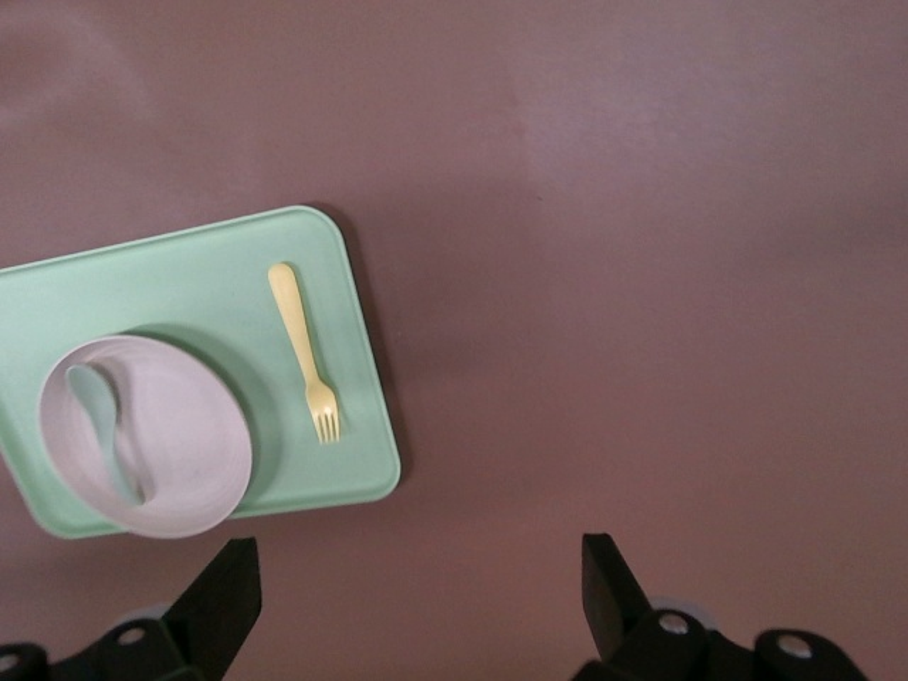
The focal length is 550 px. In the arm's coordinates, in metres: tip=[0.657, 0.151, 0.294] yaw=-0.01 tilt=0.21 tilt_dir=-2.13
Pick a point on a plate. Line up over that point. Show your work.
Plate: pixel (185, 440)
Where the gripper would land: (481, 308)
Gap right in the picture: about -0.273 m
Gap up in the picture: about -0.129 m
Picture right, in the arm's axes = (cos(yaw), sin(yaw)) = (cos(-0.01), sin(-0.01)) = (1.000, -0.010)
Picture up, in the arm's axes = (-sin(yaw), cos(yaw)) = (0.010, 1.000)
Move = gap right * picture right + gap up * picture up = -0.273 * (1.000, -0.010) + (-0.129) * (0.010, 1.000) = (-0.274, -0.126) m
Goal = tip + move = (0.657, 0.151) + (-0.274, -0.126) = (0.383, 0.025) m
Distance to move = sqrt((-0.274)^2 + (-0.126)^2) = 0.302 m
Lined up already (within 0.02 m)? 0.302 >= 0.02, so no
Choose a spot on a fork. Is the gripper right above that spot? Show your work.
Fork: pixel (285, 287)
Where the gripper would land: (481, 308)
Gap right in the picture: about -0.160 m
Gap up in the picture: about 0.017 m
Picture right, in the arm's axes = (cos(yaw), sin(yaw)) = (cos(-0.01), sin(-0.01)) = (1.000, -0.010)
Picture up, in the arm's axes = (-sin(yaw), cos(yaw)) = (0.010, 1.000)
Move = gap right * picture right + gap up * picture up = -0.160 * (1.000, -0.010) + 0.017 * (0.010, 1.000) = (-0.160, 0.019) m
Goal = tip + move = (0.657, 0.151) + (-0.160, 0.019) = (0.497, 0.170) m
Distance to move = sqrt((-0.160)^2 + 0.019^2) = 0.161 m
Lined up (within 0.02 m)? 0.161 >= 0.02, so no
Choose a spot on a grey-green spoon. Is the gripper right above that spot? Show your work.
Grey-green spoon: pixel (90, 386)
Where the gripper would land: (481, 308)
Gap right in the picture: about -0.344 m
Gap up in the picture: about -0.071 m
Picture right, in the arm's axes = (cos(yaw), sin(yaw)) = (cos(-0.01), sin(-0.01)) = (1.000, -0.010)
Picture up, in the arm's axes = (-sin(yaw), cos(yaw)) = (0.010, 1.000)
Move = gap right * picture right + gap up * picture up = -0.344 * (1.000, -0.010) + (-0.071) * (0.010, 1.000) = (-0.345, -0.068) m
Goal = tip + move = (0.657, 0.151) + (-0.345, -0.068) = (0.312, 0.083) m
Distance to move = sqrt((-0.345)^2 + (-0.068)^2) = 0.352 m
Lined up (within 0.02 m)? 0.352 >= 0.02, so no
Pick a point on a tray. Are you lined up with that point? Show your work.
Tray: pixel (190, 290)
Where the gripper would land: (481, 308)
Gap right in the picture: about -0.245 m
Gap up in the picture: about 0.014 m
Picture right, in the arm's axes = (cos(yaw), sin(yaw)) = (cos(-0.01), sin(-0.01)) = (1.000, -0.010)
Picture up, in the arm's axes = (-sin(yaw), cos(yaw)) = (0.010, 1.000)
Move = gap right * picture right + gap up * picture up = -0.245 * (1.000, -0.010) + 0.014 * (0.010, 1.000) = (-0.245, 0.016) m
Goal = tip + move = (0.657, 0.151) + (-0.245, 0.016) = (0.412, 0.167) m
Distance to move = sqrt((-0.245)^2 + 0.016^2) = 0.246 m
Lined up (within 0.02 m)? 0.246 >= 0.02, so no
